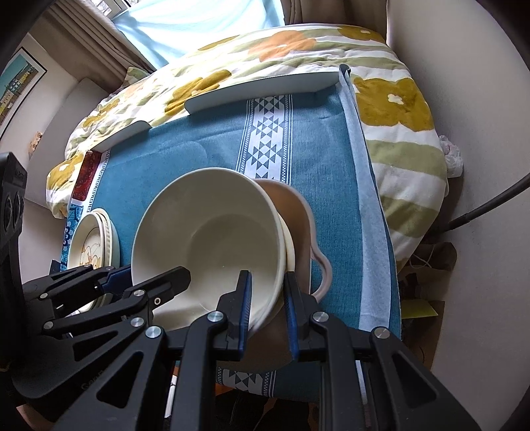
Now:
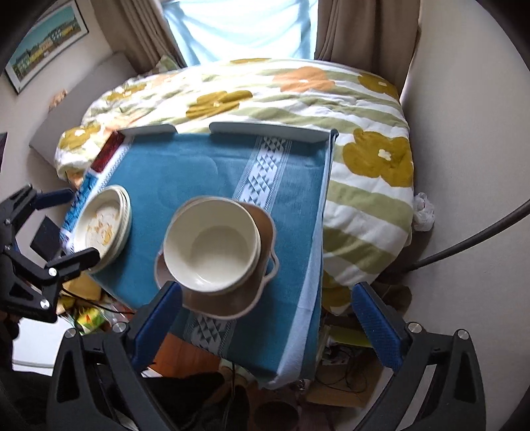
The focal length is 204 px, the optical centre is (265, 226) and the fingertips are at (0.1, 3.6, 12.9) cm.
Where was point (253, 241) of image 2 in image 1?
[275, 228]
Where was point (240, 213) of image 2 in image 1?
[244, 185]
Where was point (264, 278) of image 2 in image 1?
[314, 296]
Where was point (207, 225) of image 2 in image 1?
[202, 221]
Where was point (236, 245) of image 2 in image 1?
[253, 244]
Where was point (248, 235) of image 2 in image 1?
[265, 220]
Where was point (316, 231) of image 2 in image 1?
[365, 198]
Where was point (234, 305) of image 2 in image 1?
[273, 337]
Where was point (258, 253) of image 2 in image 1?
[290, 249]
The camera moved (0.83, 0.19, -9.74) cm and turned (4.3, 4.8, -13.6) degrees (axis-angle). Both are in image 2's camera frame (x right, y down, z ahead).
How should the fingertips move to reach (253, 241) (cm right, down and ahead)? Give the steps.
Match in image 1: (275, 228)
Lens distortion: small
Without the rotation = (275, 228) rotated by (-4.3, -4.8, 13.6) degrees = (255, 243)
Shift in x = 255 − 253 = 2 px, too small to triangulate
Depth ≈ 22.8 cm
Right of the camera = (x − centre x) × depth / focal length = (253 − 265) × 22.8 / 204 = -1.3 cm
Down from the camera = (y − centre y) × depth / focal length = (241 − 226) × 22.8 / 204 = 1.7 cm
From the fingertips = (right, down, depth) − fingertips = (-1.3, 1.7, 22.8) − (0.1, 3.6, 12.9) = (-1.4, -1.9, 9.9) cm
Between the fingers? no
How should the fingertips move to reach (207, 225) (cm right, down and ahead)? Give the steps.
Match in image 1: (202, 221)
Lens distortion: small
Without the rotation = (202, 221) rotated by (-4.3, -4.8, 13.6) degrees = (184, 219)
Shift in x = 184 − 207 = -23 px
Pixels from centre = 184 − 265 = -81 px
Depth = (focal length × move right − pixels from centre × move ahead) / shift = (204 × 0.83 − (-81) × (-9.74)) / (-23) = (169.32 − 788.94) / (-23) = -619.62 / (-23) = 26.9 cm
Right of the camera ≈ -7.9 cm
Down from the camera ≈ -0.1 cm
From the fingertips = (right, down, depth) − fingertips = (-7.9, -0.1, 26.9) − (0.1, 3.6, 12.9) = (-8.0, -3.7, 14.0) cm
Between the fingers? no
